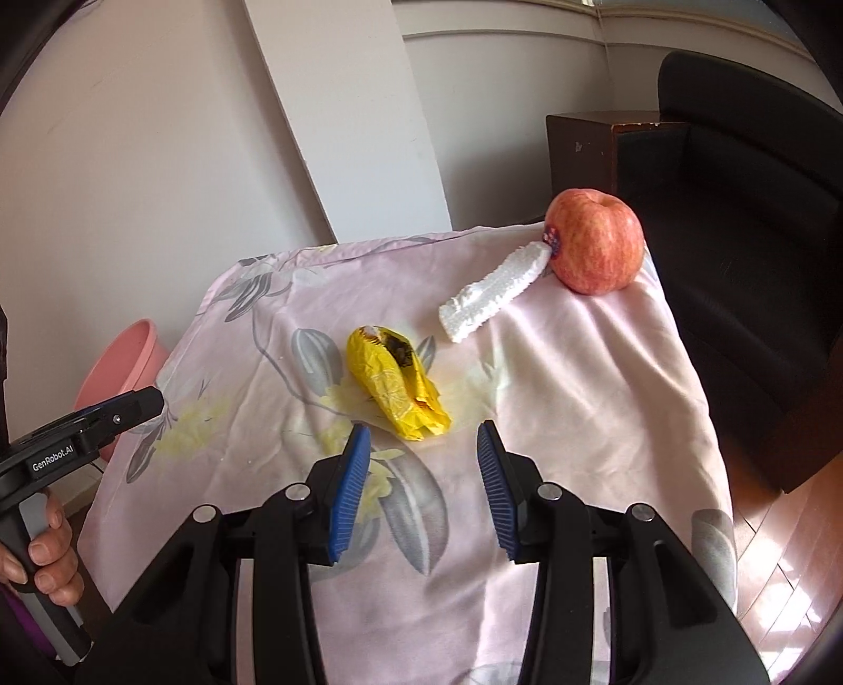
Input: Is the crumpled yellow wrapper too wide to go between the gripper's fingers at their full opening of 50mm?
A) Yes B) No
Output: B
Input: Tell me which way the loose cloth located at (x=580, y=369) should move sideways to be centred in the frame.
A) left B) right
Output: A
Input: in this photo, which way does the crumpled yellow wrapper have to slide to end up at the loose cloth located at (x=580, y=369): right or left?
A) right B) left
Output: A
